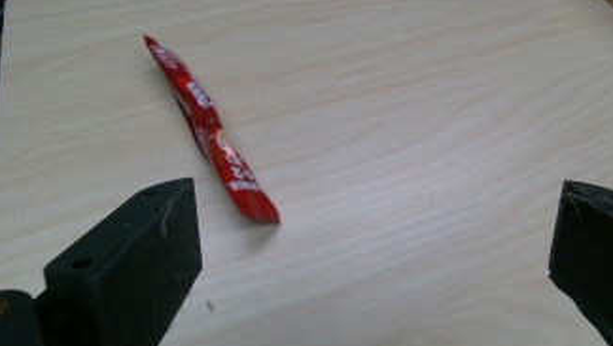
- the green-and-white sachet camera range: not in the image
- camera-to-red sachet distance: 217 mm
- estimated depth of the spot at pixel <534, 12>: 321 mm
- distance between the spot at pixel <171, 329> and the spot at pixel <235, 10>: 235 mm
